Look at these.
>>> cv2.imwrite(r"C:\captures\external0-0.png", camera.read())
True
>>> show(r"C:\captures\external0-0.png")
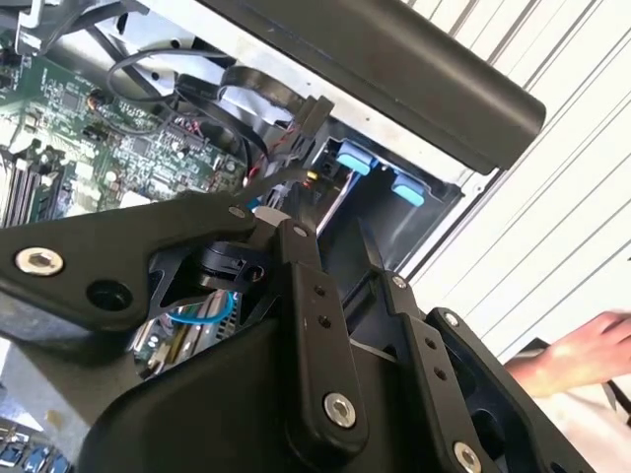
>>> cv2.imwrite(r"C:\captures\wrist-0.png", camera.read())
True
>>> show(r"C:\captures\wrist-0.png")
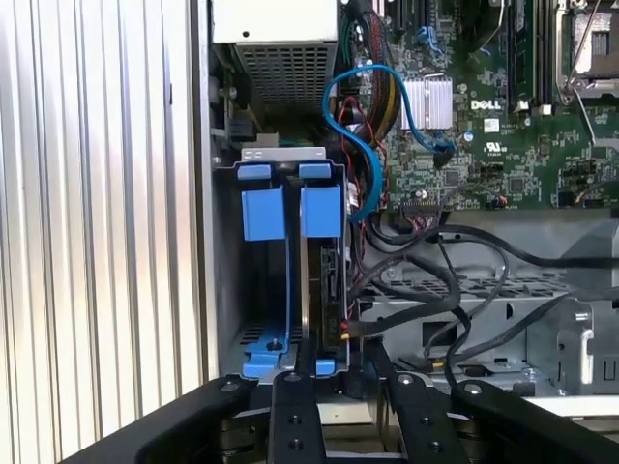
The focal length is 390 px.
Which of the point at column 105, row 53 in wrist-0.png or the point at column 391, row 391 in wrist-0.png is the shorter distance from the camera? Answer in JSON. {"answer": "point at column 391, row 391 in wrist-0.png"}
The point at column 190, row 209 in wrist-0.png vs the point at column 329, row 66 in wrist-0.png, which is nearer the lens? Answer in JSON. {"answer": "point at column 329, row 66 in wrist-0.png"}
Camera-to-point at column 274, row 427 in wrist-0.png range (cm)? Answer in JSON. {"answer_cm": 8.9}
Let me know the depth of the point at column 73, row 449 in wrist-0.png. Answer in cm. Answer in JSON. {"answer_cm": 34.8}
